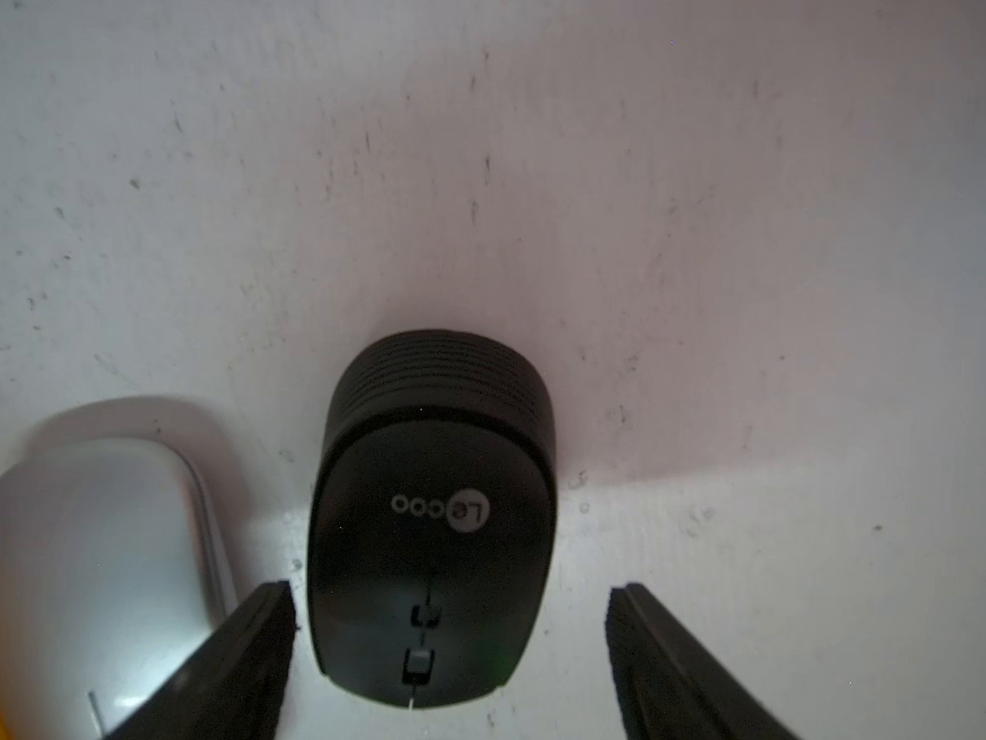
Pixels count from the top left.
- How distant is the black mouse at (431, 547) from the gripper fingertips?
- 17 mm
